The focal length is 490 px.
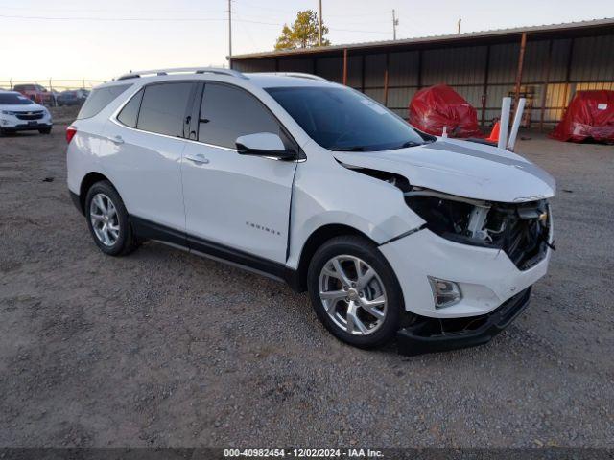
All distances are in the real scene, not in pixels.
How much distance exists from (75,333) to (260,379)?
1.51 metres

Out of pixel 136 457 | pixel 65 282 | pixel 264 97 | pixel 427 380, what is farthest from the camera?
pixel 65 282

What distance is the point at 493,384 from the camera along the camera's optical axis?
9.73 feet

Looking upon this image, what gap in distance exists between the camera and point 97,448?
2438 millimetres

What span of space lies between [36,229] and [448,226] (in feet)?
17.7

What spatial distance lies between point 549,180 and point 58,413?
3399 mm

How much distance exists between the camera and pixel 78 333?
356 centimetres

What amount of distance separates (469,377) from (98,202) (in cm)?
392

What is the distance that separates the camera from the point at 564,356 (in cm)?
327

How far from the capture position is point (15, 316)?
3805 millimetres

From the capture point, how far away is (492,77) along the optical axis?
23891 millimetres

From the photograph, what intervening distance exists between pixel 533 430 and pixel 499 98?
23.8 metres

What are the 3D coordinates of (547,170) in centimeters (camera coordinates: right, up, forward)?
(542, 135, 1096)

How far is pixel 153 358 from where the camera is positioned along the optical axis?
3236 millimetres

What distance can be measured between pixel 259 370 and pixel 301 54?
23434 mm

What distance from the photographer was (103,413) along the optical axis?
269 cm

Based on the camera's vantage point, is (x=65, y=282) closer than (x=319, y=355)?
No

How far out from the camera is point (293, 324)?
3705mm

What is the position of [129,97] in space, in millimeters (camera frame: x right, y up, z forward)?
(-1742, 1301, 4758)

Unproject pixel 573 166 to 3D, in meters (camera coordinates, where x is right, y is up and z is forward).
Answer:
(6.29, 1.51, 11.48)

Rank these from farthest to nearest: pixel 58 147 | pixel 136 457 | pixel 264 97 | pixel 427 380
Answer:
pixel 58 147 > pixel 264 97 > pixel 427 380 > pixel 136 457

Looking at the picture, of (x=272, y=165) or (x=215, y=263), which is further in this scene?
(x=215, y=263)

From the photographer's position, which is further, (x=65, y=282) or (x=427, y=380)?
(x=65, y=282)
